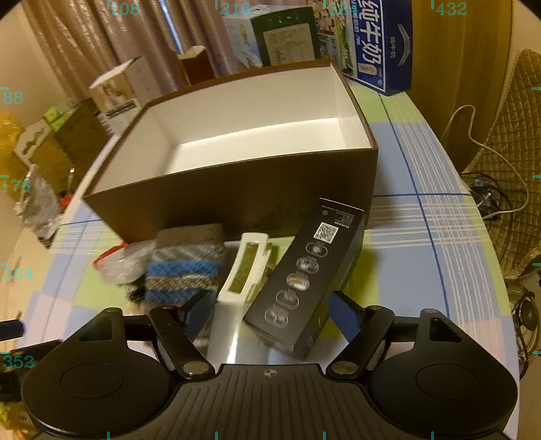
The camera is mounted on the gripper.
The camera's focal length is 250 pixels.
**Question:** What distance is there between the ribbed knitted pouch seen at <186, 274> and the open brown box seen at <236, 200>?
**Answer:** 92 millimetres

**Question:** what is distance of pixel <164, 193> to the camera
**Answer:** 239 millimetres

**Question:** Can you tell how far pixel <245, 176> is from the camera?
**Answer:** 219 millimetres

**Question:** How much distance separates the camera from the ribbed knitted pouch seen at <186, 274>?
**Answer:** 248 millimetres

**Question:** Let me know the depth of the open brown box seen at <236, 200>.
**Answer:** 247 millimetres

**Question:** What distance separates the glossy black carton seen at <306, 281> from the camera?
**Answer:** 178 millimetres

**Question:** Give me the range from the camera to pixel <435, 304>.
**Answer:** 211 millimetres

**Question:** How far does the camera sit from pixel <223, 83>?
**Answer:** 360 millimetres

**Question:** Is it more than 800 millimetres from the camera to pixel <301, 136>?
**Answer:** no

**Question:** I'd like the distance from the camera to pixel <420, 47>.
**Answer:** 435 millimetres

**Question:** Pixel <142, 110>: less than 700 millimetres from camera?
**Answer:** yes

